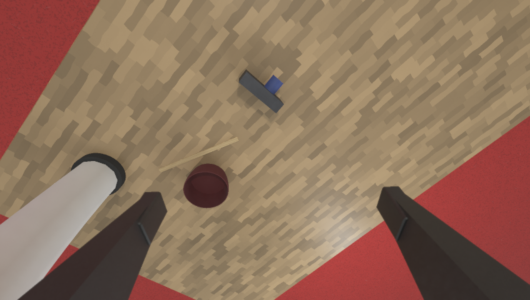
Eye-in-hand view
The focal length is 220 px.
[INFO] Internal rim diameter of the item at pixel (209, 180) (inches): 3.4
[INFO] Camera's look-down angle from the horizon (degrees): 64
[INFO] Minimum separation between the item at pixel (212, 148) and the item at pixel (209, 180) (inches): 0.7
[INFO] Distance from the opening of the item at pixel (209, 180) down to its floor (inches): 1.6
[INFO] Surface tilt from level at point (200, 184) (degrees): 0
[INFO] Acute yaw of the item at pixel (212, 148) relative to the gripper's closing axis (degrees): 20
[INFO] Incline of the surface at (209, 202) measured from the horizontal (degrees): 85
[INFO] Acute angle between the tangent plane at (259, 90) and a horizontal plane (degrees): 0
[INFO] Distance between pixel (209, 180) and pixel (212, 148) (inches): 3.0
